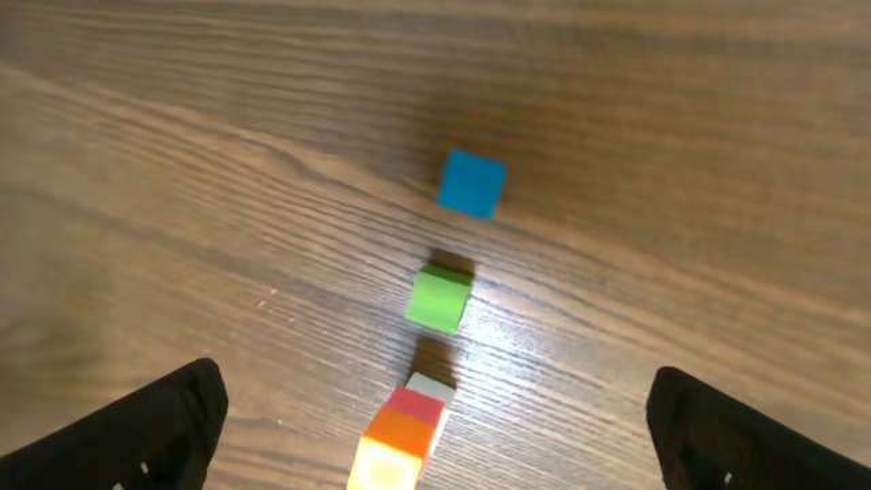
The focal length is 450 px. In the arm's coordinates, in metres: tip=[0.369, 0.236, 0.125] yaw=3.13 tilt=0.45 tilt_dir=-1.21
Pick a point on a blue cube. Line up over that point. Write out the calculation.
Blue cube: at (472, 181)
Where the gripper would land: (482, 289)
Error right in the picture ≈ -0.004 m
Error up in the picture ≈ 0.055 m
Picture right, in the arm's axes = (cos(yaw), sin(yaw)) = (cos(3.13), sin(3.13)) = (-1.000, 0.012)
Picture up, in the arm's axes = (-sin(yaw), cos(yaw)) = (-0.012, -1.000)
Move = error right × picture right + error up × picture up = -0.004 × (-1.000, 0.012) + 0.055 × (-0.012, -1.000) = (0.003, -0.055) m
Goal = tip + move = (0.369, 0.236) + (0.003, -0.055) = (0.372, 0.181) m
Length of the move = √(0.003² + (-0.055)²) = 0.055 m
Lined up already (within 0.02 m)? 0.055 ≥ 0.02, so no
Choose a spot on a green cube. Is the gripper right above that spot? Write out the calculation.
Green cube: at (442, 285)
Where the gripper would land: (482, 289)
Error right in the picture ≈ -0.017 m
Error up in the picture ≈ 0.006 m
Picture right, in the arm's axes = (cos(yaw), sin(yaw)) = (cos(3.13), sin(3.13)) = (-1.000, 0.012)
Picture up, in the arm's axes = (-sin(yaw), cos(yaw)) = (-0.012, -1.000)
Move = error right × picture right + error up × picture up = -0.017 × (-1.000, 0.012) + 0.006 × (-0.012, -1.000) = (0.017, -0.006) m
Goal = tip + move = (0.369, 0.236) + (0.017, -0.006) = (0.386, 0.230) m
Length of the move = √(0.017² + (-0.006)²) = 0.018 m
Lined up (within 0.02 m)? 0.018 < 0.02, so yes
